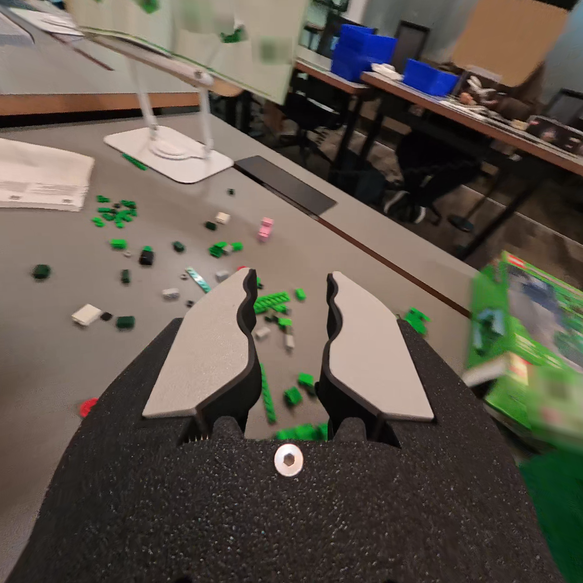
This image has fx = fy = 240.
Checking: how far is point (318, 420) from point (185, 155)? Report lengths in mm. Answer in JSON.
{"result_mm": 576}
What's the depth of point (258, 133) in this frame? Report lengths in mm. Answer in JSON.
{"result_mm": 2522}
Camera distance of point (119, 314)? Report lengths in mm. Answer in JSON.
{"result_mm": 286}
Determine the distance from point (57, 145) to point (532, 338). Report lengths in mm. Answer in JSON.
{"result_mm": 837}
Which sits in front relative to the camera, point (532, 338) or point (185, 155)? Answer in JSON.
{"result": "point (532, 338)"}
